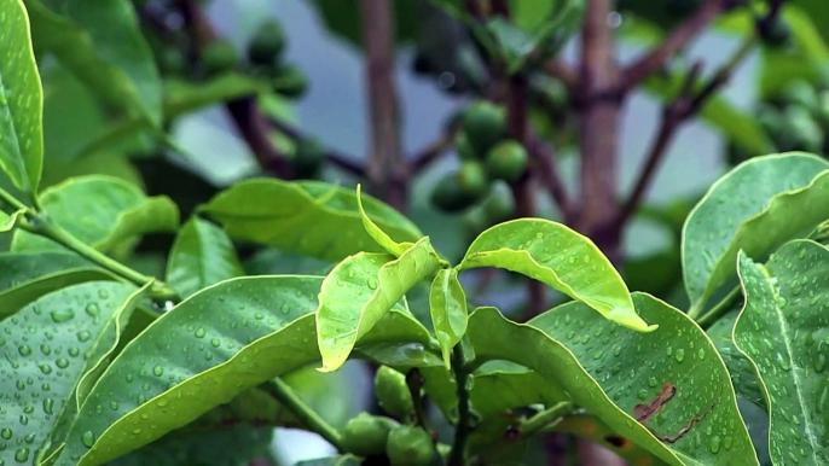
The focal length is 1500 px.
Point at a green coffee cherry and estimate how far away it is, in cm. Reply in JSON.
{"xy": [367, 435], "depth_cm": 36.8}
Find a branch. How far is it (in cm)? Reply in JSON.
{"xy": [676, 122], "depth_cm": 56.8}
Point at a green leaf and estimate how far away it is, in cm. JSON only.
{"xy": [306, 217], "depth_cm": 41.8}
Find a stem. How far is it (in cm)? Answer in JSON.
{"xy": [83, 250], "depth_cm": 38.4}
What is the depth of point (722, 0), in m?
0.615
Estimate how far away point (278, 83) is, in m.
0.683
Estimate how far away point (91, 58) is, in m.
0.491
